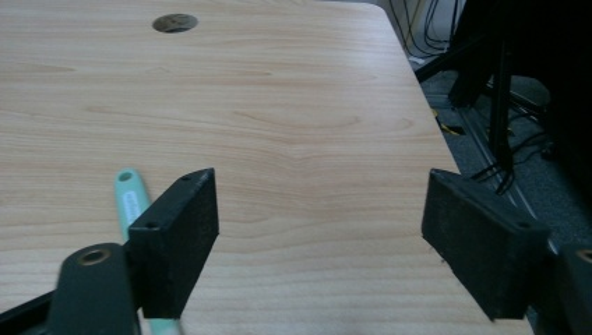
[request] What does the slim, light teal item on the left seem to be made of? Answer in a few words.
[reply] Smooth plastic, by the look of it
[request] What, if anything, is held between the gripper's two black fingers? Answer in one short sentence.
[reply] Nothing is held between the gripper's fingers.
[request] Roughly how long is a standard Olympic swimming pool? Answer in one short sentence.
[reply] A standard Olympic swimming pool is 50 metres long.
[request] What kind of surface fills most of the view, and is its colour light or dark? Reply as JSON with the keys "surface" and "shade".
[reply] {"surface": "wood-grain tabletop", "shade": "light"}
[request] 10 cm — is the spot at pixel 252,144 closer than that to the camera? (yes/no)
[reply] No.
